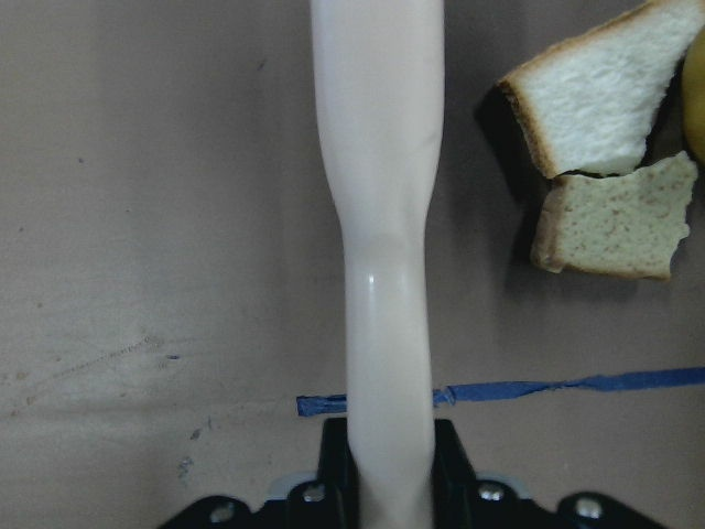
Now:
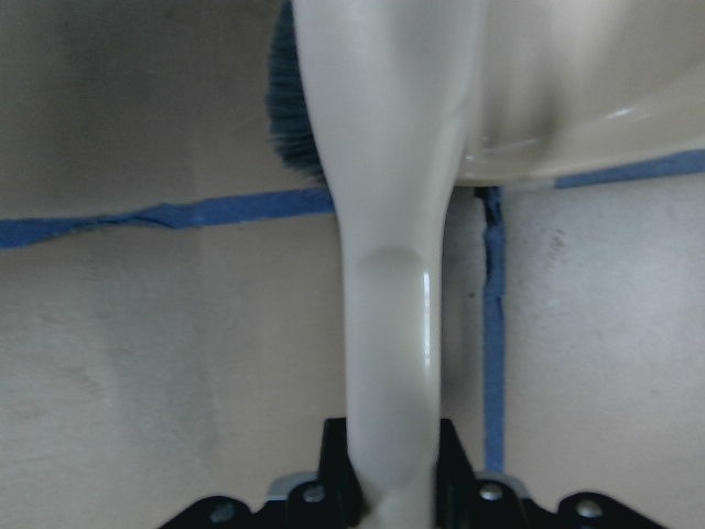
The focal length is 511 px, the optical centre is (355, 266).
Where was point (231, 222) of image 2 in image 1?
[637, 387]
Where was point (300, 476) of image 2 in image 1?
on the gripper
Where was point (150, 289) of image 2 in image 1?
[580, 429]
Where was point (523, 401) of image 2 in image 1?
out of view
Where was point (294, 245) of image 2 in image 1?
[677, 404]
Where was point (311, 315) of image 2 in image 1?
[683, 454]
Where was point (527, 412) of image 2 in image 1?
out of view
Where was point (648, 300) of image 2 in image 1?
out of view
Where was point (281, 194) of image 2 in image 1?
[672, 370]
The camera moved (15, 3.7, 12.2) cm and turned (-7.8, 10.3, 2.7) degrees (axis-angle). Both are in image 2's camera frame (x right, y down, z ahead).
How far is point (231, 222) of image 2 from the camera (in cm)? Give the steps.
Same point in image 1: (637, 387)
Lens distortion: small
With the camera's turn undone = (637, 387) rotated by (7.8, -10.3, -2.7) degrees = (526, 299)
Shift in x = 526 - 231 = 295 px
Pixels from centre = 526 - 355 = 171 px
Depth = (focal length · move right - pixels from centre · move ahead) / shift = (511 · 15 - 171 · 12.2) / 295 = (7665 - 2086.2) / 295 = 5578.8 / 295 = 18.9 cm
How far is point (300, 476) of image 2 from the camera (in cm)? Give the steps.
Same point in image 1: it moves with the camera, so can't triangulate
Depth ≈ 12.3 cm
